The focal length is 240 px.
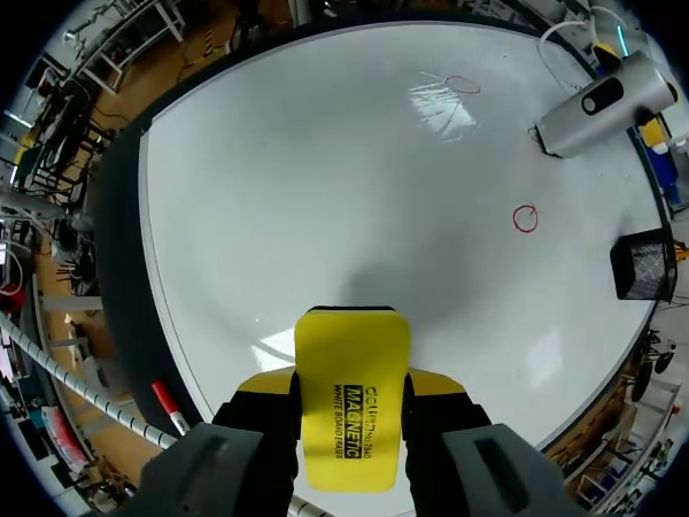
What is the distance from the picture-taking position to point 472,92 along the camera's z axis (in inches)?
7.59

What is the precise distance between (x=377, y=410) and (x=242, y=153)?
0.223m

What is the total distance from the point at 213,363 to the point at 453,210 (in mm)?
242

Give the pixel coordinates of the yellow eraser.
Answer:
(348, 399)

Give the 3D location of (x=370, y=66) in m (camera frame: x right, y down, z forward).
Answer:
(0.026, -0.211, 0.202)

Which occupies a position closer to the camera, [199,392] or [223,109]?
[199,392]

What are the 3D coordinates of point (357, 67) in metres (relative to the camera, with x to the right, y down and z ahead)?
(0.012, -0.208, 0.203)

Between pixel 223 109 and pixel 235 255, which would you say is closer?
pixel 235 255

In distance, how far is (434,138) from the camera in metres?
0.188

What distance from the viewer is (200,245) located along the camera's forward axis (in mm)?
188

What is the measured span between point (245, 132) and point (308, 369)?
21.6 cm

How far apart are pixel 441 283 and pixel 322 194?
0.380 ft

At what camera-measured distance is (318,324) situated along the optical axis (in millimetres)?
94

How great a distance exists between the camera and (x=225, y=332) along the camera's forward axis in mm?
179

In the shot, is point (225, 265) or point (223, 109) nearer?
point (225, 265)

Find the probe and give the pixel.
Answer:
(604, 106)

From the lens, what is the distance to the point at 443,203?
0.594 ft

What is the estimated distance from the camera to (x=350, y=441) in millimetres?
85

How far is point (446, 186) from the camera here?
0.183 meters
